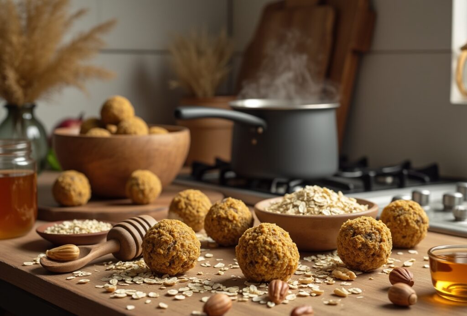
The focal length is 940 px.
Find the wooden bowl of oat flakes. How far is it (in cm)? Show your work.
Pixel: (313, 215)
Edge pixels: (257, 216), (376, 214)
Apparent size = sqrt((376 - 257)^2 + (216 - 214)^2) = 119 px
Physical size: about 12.9 cm
Distance from the camera = focal length * physical size / apparent size = 940 * 12.9 / 119 = 101.9 cm
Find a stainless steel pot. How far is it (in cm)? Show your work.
Pixel: (278, 137)
Edge pixels: (175, 114), (336, 150)
Apparent size = sqrt((336 - 175)^2 + (150 - 114)^2) = 165 px
Physical size: about 22.1 cm
Distance from the camera = focal length * physical size / apparent size = 940 * 22.1 / 165 = 125.9 cm
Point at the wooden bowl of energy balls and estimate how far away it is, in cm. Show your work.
Pixel: (121, 149)
Edge pixels: (54, 149), (189, 146)
Apparent size = sqrt((189 - 54)^2 + (149 - 146)^2) = 135 px
Physical size: about 17.7 cm
Distance from the camera = focal length * physical size / apparent size = 940 * 17.7 / 135 = 123.2 cm
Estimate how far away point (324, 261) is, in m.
0.991
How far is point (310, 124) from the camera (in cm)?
125.6
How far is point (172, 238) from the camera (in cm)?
94.7
